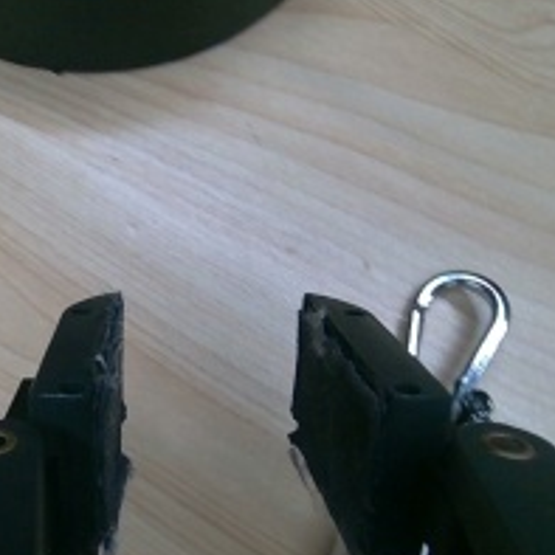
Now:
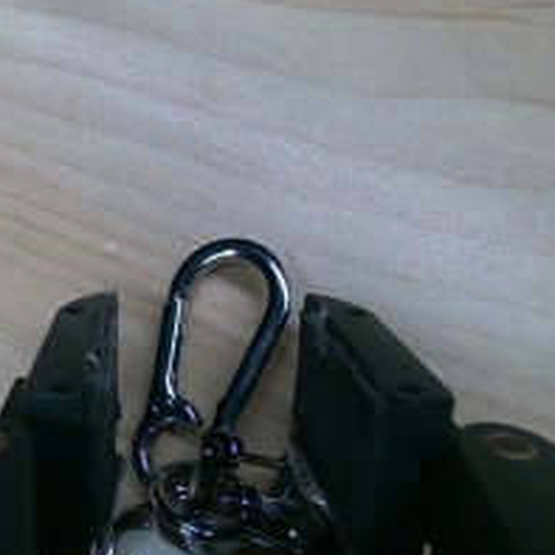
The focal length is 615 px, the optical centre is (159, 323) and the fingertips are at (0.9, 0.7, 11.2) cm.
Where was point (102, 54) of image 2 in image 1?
[359, 135]
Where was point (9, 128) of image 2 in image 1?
[295, 176]
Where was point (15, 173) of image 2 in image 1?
[299, 208]
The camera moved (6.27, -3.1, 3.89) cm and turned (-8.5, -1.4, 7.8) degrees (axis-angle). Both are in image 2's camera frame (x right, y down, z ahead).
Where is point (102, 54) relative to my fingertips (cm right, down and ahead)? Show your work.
Match in image 1: (359, 135)
Lens distortion: small
Without the rotation = (359, 135) rotated by (8.5, 1.4, -7.8) degrees = (353, -1)
Disparity in x = 353 - 102 = 251 px
Pixels from centre = 353 - 159 = 194 px
Depth = (focal length · move right - pixels from centre · move ahead) / disparity = (615 · 6.27 - 194 · 3.89) / 251 = (3856.05 - 754.66) / 251 = 3101.39 / 251 = 12.4 cm
Right of the camera = (x - centre x) · depth / focal length = (102 - 159) · 12.4 / 615 = -1.1 cm
Down from the camera = (y - centre y) · depth / focal length = (54 - 323) · 12.4 / 615 = -5.4 cm
Offset = (right, down, depth) - fingertips = (-1.1, -5.4, 12.4) - (0.9, 0.7, 11.2) = (-2.0, -6.1, 1.2) cm
If I closed now, would that point be between the fingertips? no
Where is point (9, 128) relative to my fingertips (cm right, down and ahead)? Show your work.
Match in image 1: (295, 176)
Lens distortion: small
Without the rotation = (295, 176) rotated by (8.5, 1.4, -7.8) degrees = (289, 55)
Disparity in x = 289 - 9 = 280 px
Pixels from centre = 289 - 159 = 130 px
Depth = (focal length · move right - pixels from centre · move ahead) / disparity = (615 · 6.27 - 130 · 3.89) / 280 = (3856.05 - 505.7) / 280 = 3350.35 / 280 = 12.0 cm
Right of the camera = (x - centre x) · depth / focal length = (9 - 159) · 12.0 / 615 = -2.9 cm
Down from the camera = (y - centre y) · depth / focal length = (128 - 323) · 12.0 / 615 = -3.8 cm
Offset = (right, down, depth) - fingertips = (-2.9, -3.8, 12.0) - (0.9, 0.7, 11.2) = (-3.8, -4.5, 0.8) cm
If I closed now, would that point be between the fingertips? no
